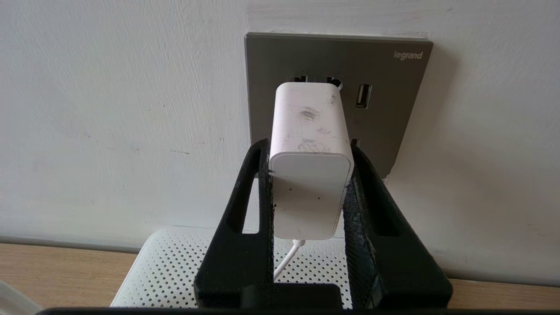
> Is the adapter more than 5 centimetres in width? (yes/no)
No
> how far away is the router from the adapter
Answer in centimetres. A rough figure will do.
17 centimetres
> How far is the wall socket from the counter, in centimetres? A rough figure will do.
31 centimetres
